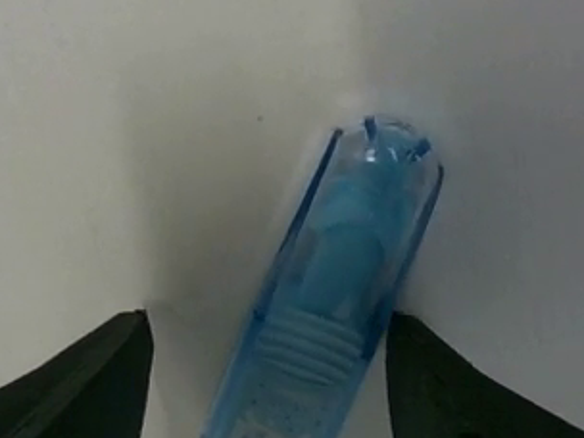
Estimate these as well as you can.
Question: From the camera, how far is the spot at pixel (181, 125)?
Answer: The spot at pixel (181, 125) sits about 0.136 meters away.

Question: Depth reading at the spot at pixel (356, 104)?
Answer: Looks like 0.129 meters.

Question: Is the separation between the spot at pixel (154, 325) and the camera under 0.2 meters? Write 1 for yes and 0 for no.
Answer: 1

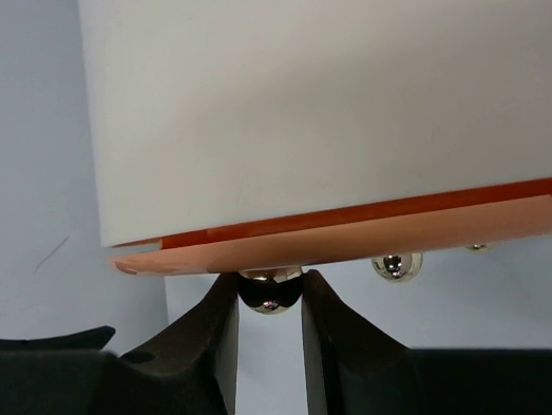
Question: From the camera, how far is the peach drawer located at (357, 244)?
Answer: The peach drawer located at (357, 244) sits about 0.084 meters away.

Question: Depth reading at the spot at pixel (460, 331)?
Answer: Looks like 0.308 meters.

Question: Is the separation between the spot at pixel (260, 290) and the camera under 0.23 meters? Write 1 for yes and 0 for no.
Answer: 1

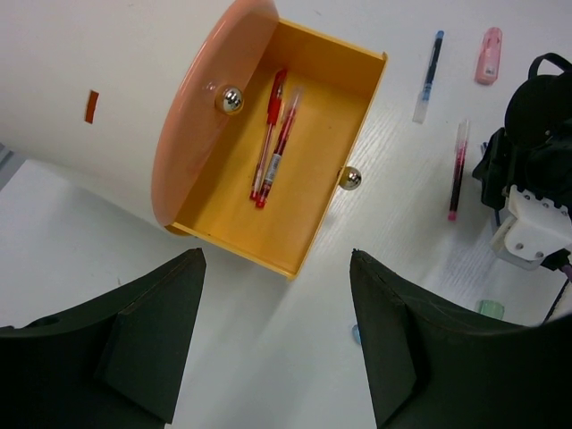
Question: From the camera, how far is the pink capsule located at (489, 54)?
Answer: The pink capsule located at (489, 54) sits about 0.491 meters away.

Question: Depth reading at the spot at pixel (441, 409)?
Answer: Looks like 0.068 meters.

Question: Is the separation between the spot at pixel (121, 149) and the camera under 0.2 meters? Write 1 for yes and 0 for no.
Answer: 0

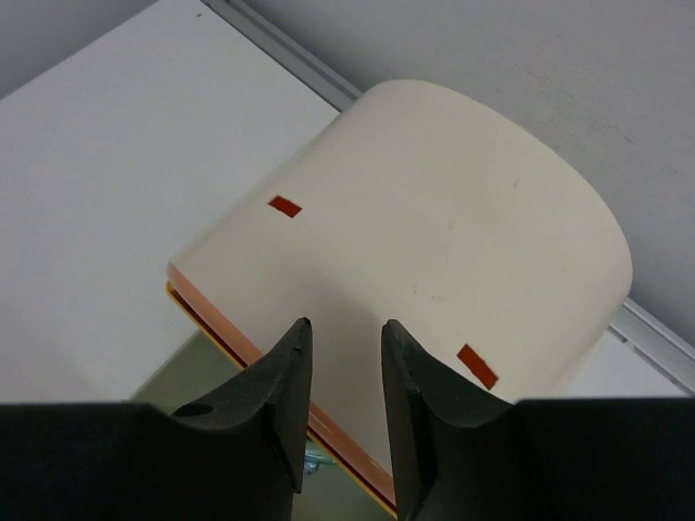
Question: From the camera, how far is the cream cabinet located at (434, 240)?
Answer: The cream cabinet located at (434, 240) sits about 0.186 meters away.

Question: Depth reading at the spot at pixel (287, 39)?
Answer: Looks like 0.576 meters.

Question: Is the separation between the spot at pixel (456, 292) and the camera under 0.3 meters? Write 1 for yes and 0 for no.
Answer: 1

